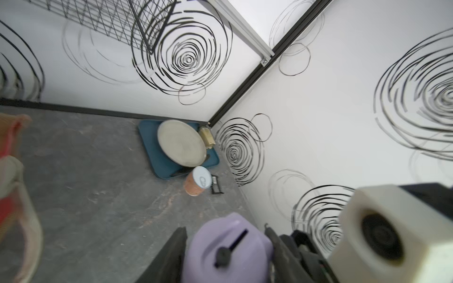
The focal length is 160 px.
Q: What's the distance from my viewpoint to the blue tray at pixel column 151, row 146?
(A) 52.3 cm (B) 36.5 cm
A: (A) 52.3 cm
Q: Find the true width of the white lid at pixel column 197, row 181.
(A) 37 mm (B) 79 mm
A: (B) 79 mm
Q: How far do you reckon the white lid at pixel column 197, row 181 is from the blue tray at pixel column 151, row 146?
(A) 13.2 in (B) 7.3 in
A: (B) 7.3 in
